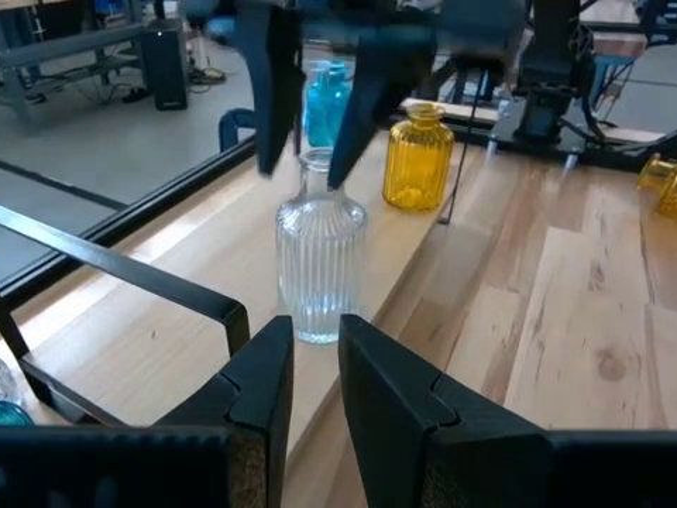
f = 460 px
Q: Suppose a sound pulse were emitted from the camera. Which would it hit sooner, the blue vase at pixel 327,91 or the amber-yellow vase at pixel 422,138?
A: the amber-yellow vase
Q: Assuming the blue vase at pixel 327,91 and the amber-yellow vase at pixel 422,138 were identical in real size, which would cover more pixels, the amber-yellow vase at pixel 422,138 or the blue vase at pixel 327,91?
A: the amber-yellow vase
